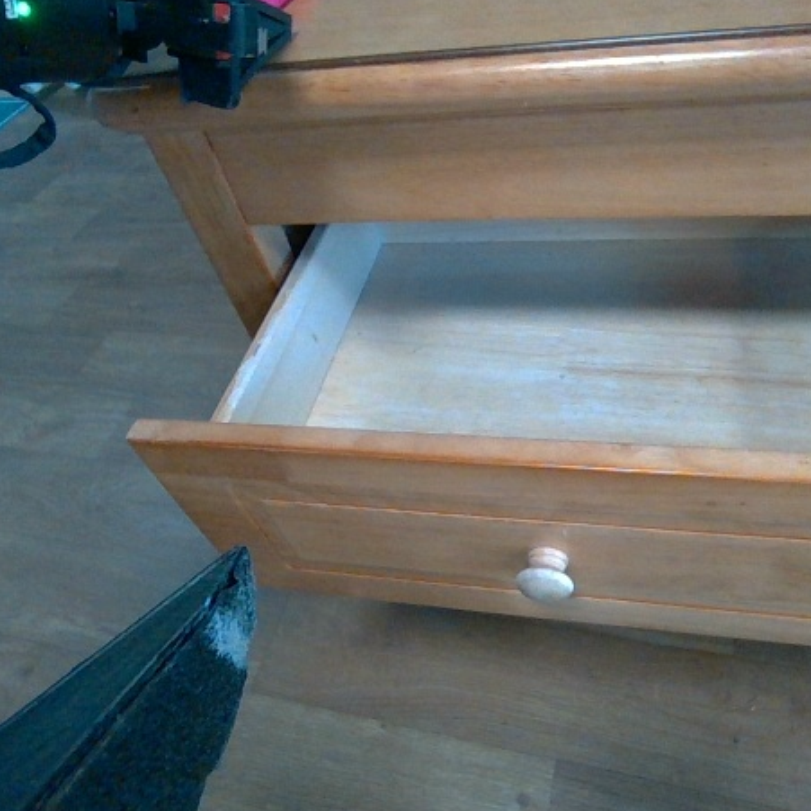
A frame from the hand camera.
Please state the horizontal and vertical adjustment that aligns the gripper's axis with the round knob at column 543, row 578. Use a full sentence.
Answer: Move the gripper 22 mm to the right and 155 mm down.
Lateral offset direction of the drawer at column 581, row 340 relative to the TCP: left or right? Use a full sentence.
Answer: Relative to the gripper, the drawer at column 581, row 340 is on the right.
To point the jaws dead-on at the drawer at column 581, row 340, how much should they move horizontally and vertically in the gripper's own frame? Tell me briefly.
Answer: Shift 60 mm to the right and 125 mm down.
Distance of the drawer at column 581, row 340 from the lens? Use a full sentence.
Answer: The drawer at column 581, row 340 has a depth from the camera of 459 mm.
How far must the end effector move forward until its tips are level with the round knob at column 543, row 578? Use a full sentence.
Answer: The axial distance from the jaws to the round knob at column 543, row 578 is 160 mm.
